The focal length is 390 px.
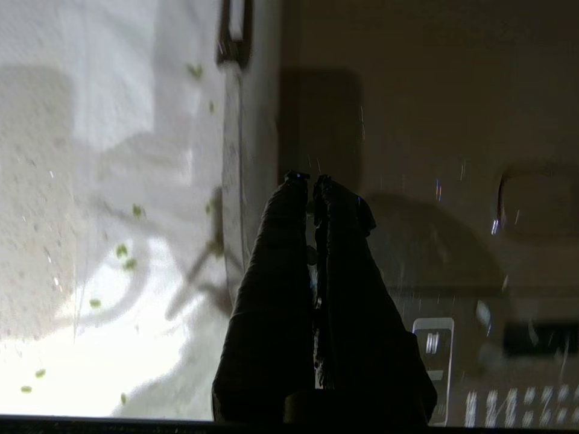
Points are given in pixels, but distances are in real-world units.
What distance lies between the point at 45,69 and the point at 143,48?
0.084 metres

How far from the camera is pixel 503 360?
17.3cm

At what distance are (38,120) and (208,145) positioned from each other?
5.65 inches

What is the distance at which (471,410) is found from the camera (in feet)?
0.564

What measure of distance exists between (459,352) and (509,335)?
0.082 ft

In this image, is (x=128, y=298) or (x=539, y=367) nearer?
(x=539, y=367)

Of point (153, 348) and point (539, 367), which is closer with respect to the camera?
point (539, 367)

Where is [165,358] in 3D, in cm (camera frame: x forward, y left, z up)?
(32.8, 10.6, -12.1)

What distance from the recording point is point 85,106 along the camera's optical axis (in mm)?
331

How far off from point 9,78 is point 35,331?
212mm

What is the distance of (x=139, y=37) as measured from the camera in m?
0.345

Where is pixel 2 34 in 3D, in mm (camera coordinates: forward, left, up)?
(319, 242, 155)

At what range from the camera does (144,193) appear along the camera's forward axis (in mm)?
339

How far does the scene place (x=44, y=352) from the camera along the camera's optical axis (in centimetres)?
30.4

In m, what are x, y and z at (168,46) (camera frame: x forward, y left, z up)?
(0.352, 0.110, 0.155)

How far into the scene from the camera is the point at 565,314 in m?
0.186

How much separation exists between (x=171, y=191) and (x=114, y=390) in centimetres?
17.4

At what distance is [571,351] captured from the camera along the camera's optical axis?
18.3 cm

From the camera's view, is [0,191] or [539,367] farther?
[0,191]

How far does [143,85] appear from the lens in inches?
13.59

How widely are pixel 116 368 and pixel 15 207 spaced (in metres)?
0.156
